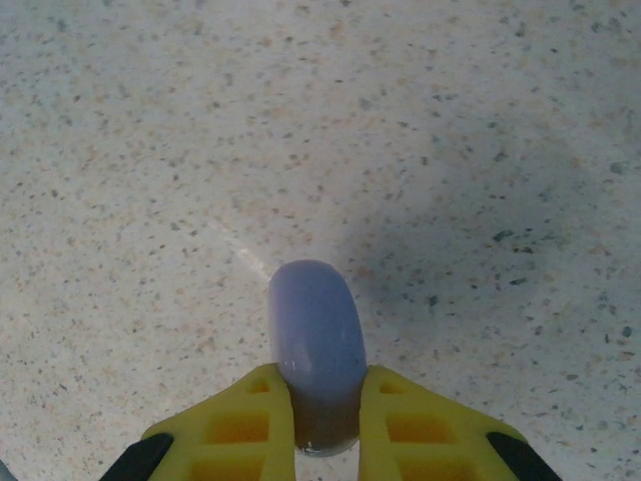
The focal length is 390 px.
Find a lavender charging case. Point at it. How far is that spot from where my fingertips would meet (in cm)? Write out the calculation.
Where the fingertips would meet: pixel (327, 390), depth ≈ 9.3 cm
Lavender charging case: pixel (313, 326), depth ≈ 8.5 cm
Ahead = object depth - fingertip depth = 8.5 - 9.3 = -0.8 cm
Right of the fingertips ≈ -0.3 cm
Down from the fingertips ≈ -1.7 cm
Distance = √(ahead² + right² + down²) = √((-0.8)² + (-0.3)² + (-1.7)²) = 1.9 cm
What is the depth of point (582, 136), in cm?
11.4
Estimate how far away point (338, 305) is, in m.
0.089
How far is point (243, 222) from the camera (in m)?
0.157
